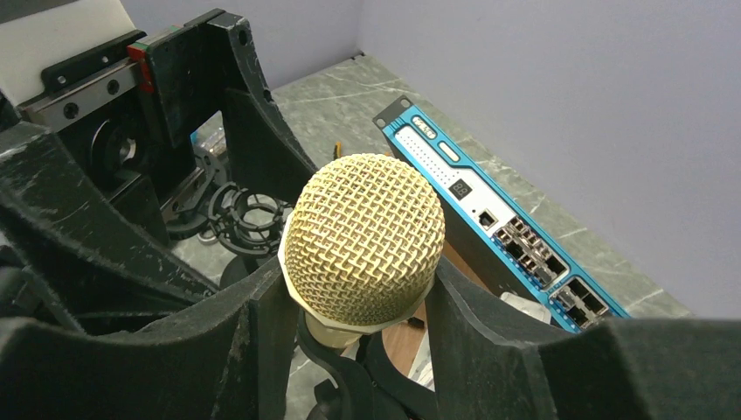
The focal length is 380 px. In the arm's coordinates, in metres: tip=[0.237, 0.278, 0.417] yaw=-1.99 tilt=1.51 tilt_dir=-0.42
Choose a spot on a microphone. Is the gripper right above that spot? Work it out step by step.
Microphone: pixel (363, 231)
Spot straight below the gripper: (362, 255)
Gap right in the picture: about -0.002 m
Gap up in the picture: about -0.017 m, after correcting for the viewing angle (in raw pixels, the point is above the landing spot)
Picture right, in the arm's axes = (cos(yaw), sin(yaw)) = (cos(-1.99), sin(-1.99)) = (-0.407, -0.913)
Picture up, in the arm's axes = (-sin(yaw), cos(yaw)) = (0.913, -0.407)
Move = gap right * picture right + gap up * picture up = -0.002 * (-0.407, -0.913) + (-0.017) * (0.913, -0.407) = (-0.015, 0.009) m
New position = tip + move = (0.237, 0.278) + (-0.015, 0.009) = (0.222, 0.287) m
Length of the move = sqrt((-0.015)^2 + 0.009^2) = 0.017 m
Lined up (within 0.02 m)? 0.017 < 0.02, so yes
